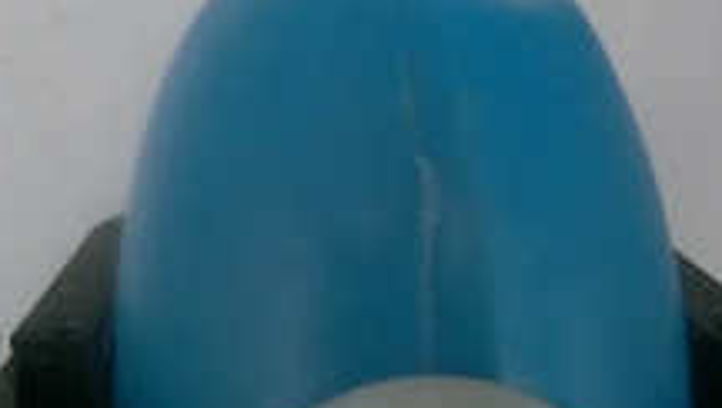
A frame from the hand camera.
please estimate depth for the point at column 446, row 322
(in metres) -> 0.071 m
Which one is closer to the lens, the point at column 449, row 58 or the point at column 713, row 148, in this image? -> the point at column 449, row 58
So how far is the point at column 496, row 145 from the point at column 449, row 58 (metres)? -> 0.011 m
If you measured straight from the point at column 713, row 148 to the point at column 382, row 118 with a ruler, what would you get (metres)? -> 0.204 m
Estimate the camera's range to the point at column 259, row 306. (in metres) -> 0.071 m
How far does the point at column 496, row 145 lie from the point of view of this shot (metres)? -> 0.078 m
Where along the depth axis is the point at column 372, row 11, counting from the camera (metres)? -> 0.084 m
